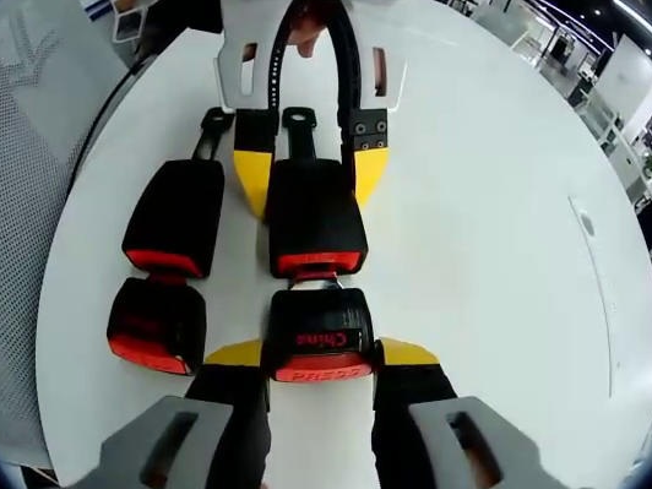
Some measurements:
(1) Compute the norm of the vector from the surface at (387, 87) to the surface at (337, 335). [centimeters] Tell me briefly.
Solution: Measured in 3D, the distance from the surface at (387, 87) to the surface at (337, 335) is 12.3 centimeters.
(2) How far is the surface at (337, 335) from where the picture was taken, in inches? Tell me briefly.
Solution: The depth of the surface at (337, 335) is 4.5 inches.
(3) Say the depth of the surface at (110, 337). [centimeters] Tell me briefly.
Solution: The camera is separated from the surface at (110, 337) by 8.6 centimeters.
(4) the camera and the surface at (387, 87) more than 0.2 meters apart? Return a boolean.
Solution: False
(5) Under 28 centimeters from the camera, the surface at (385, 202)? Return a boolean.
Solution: True
